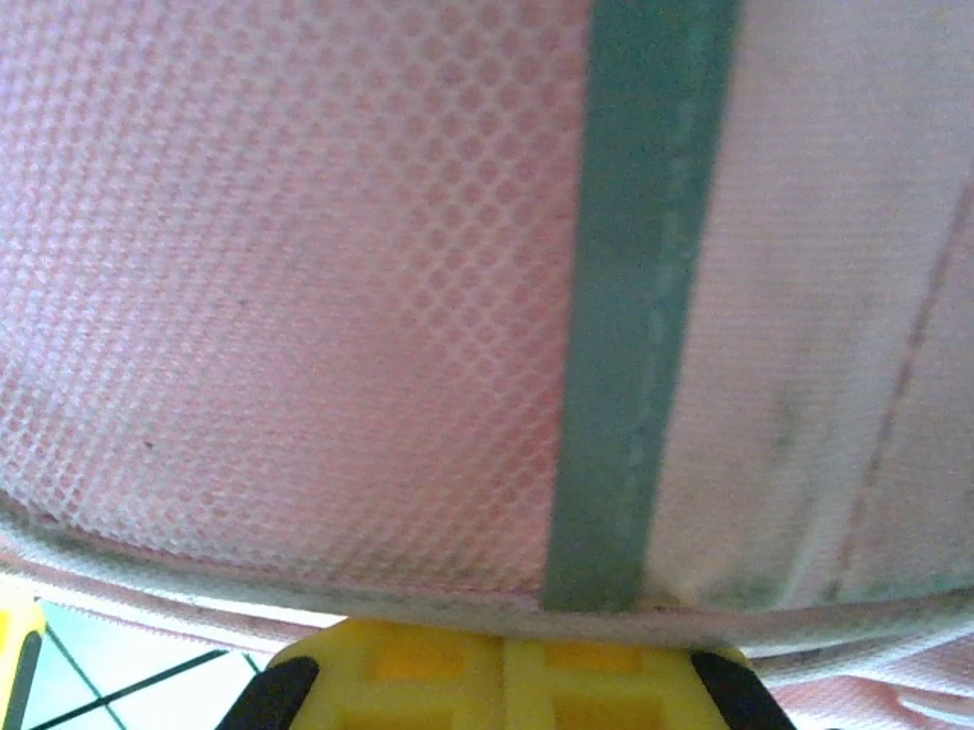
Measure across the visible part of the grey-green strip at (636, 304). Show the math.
Real size ≈ 1.1 cm
Opposite edges: (572, 294), (686, 312)
Apparent size = sqrt((686 - 572)^2 + (312 - 294)^2) = 115 px
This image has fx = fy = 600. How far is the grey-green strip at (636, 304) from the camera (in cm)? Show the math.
Depth = focal length * real size / apparent size = 600 * 1.1 / 115 = 5.7 cm
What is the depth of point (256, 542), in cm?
7.0
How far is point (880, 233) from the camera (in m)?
0.06
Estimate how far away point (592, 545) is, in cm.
6.7
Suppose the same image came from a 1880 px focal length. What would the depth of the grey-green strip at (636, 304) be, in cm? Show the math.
Depth = focal length * real size / apparent size = 1880 * 1.1 / 115 = 18.0 cm
